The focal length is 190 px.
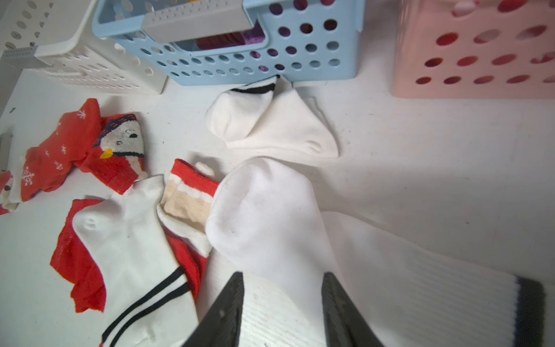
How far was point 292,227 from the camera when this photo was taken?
136 mm

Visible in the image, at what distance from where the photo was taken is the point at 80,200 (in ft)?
0.76

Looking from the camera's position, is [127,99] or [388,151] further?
[127,99]

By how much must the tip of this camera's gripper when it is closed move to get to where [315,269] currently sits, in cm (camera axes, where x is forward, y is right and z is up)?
(2.8, 2.2, -0.7)

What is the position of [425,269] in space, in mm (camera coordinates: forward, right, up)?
(119, 90, -55)

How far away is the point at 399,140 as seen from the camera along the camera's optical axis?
0.14 metres

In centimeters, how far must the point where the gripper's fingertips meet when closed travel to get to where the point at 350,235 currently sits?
6.5

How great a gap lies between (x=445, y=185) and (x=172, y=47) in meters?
0.23

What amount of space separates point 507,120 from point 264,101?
160 millimetres

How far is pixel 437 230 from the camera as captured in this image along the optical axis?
0.400 ft

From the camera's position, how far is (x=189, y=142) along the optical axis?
0.21 meters

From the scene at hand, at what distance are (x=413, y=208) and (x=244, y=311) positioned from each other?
14.1 centimetres

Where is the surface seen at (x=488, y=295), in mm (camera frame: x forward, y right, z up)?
(108, 116, -64)

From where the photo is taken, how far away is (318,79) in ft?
0.54

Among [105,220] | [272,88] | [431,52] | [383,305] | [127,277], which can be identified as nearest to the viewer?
[431,52]

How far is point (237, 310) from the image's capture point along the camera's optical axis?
0.272 feet

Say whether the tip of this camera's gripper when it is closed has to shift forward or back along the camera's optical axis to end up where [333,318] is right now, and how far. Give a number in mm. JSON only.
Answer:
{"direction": "back", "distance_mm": 20}

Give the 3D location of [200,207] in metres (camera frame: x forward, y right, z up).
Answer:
(0.174, -0.070, -0.029)

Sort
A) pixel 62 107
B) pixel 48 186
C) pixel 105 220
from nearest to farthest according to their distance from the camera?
pixel 105 220, pixel 48 186, pixel 62 107

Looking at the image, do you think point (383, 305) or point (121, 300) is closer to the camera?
point (383, 305)

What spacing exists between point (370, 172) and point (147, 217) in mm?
202

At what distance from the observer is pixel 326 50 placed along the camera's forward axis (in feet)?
0.44

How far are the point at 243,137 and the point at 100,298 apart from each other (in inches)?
8.08

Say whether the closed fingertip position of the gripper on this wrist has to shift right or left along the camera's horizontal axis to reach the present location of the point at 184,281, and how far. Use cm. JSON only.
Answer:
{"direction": "left", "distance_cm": 7.5}

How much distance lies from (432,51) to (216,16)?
118 millimetres

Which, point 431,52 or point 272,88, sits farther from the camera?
point 272,88

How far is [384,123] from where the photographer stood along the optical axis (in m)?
0.15
